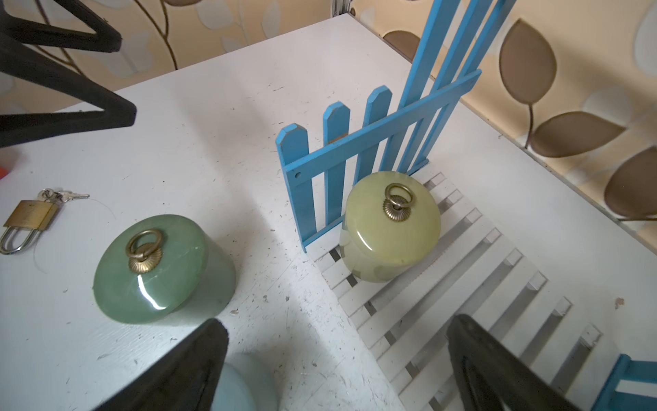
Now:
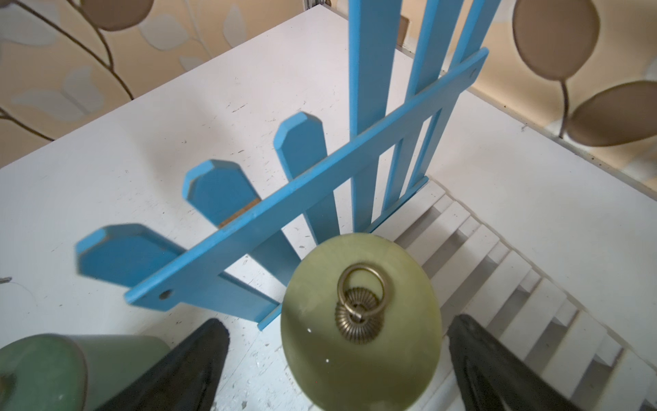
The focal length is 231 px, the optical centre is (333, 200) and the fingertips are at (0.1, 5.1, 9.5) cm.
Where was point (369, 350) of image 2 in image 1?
[401, 225]
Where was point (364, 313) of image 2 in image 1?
[401, 205]
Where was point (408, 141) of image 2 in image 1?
[425, 122]
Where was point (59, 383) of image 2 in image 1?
[194, 239]
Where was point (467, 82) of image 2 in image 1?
[465, 90]
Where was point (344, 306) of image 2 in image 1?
[389, 201]
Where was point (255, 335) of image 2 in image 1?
[294, 255]
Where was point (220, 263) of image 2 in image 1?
[319, 166]
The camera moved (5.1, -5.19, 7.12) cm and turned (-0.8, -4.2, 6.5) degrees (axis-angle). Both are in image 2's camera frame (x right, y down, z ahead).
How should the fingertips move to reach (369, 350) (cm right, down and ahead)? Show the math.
Match in image 1: (401, 225)
Lens distortion: small
Corrected for the turn = (401, 225) rotated by (0.8, 4.2, -6.5) degrees = (422, 213)
Shift in y = 213 - 350 = -137 px
Pixels from centre = 213 - 200 = 13 px
Depth = (focal length · move down - pixels from centre · move ahead) / shift = (231 · (-5.19) - 13 · 7.12) / (-137) = (-1198.89 - 92.56) / (-137) = -1291.45 / (-137) = 9.4 cm
Right of the camera ≈ 1.4 cm
Down from the camera ≈ 5.7 cm
From the fingertips = (right, down, depth) - fingertips = (1.4, 5.7, 9.4) - (0.1, 5.1, 9.5) = (1.3, 0.6, -0.1) cm
Would the fingertips close on that exact spot? yes
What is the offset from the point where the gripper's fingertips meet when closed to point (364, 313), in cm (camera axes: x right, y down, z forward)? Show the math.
Match in image 1: (401, 205)
Lens distortion: small
Corrected for the turn = (401, 205) rotated by (0.8, 4.2, -6.5) degrees = (420, 193)
Shift in y = 193 - 313 = -120 px
Pixels from centre = 193 - 200 = -7 px
Depth = (focal length · move down - pixels from centre · move ahead) / shift = (231 · (-5.19) - (-7) · 7.12) / (-120) = (-1198.89 - (-49.84)) / (-120) = -1149.05 / (-120) = 9.6 cm
Right of the camera ≈ 1.3 cm
Down from the camera ≈ 4.4 cm
From the fingertips = (right, down, depth) - fingertips = (1.3, 4.4, 9.6) - (0.1, 5.1, 9.5) = (1.2, -0.7, 0.1) cm
Would the fingertips close on that exact spot? yes
